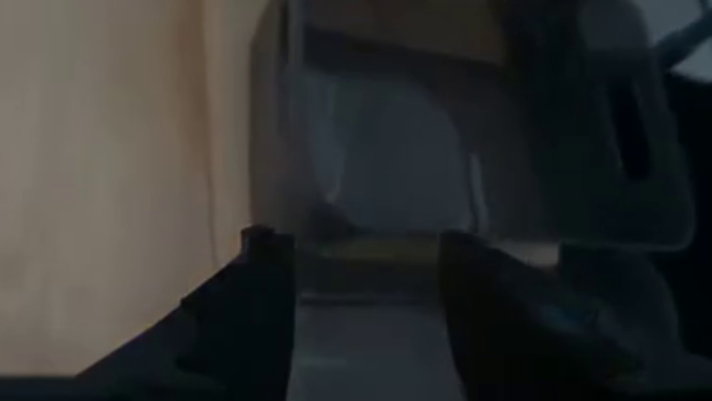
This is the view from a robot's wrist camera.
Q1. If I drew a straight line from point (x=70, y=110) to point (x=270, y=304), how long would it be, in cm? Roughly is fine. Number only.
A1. 22

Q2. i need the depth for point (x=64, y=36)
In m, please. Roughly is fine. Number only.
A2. 0.27

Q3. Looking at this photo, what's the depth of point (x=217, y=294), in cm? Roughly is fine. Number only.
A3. 8

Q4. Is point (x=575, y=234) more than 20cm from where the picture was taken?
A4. Yes.

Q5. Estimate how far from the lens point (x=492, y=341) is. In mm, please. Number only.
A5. 85

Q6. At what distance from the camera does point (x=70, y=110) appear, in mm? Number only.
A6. 263

